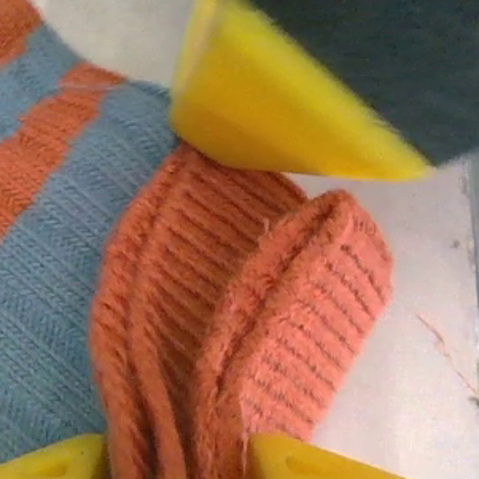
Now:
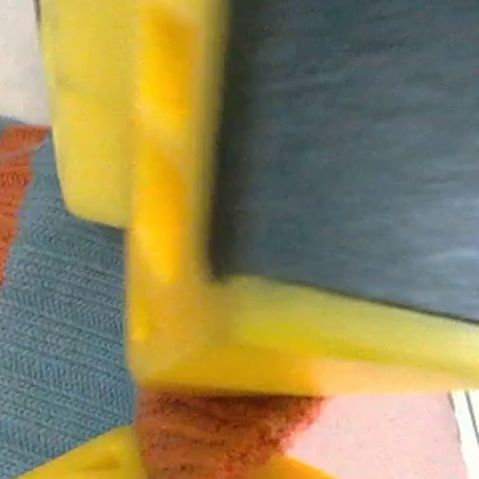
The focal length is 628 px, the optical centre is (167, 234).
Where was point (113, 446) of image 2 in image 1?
moved
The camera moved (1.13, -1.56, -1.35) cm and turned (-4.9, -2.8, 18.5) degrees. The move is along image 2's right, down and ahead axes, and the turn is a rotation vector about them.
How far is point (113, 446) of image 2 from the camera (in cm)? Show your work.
Same point in image 1: it moved, so can't triangulate
Estimated depth ≈ 8.5 cm
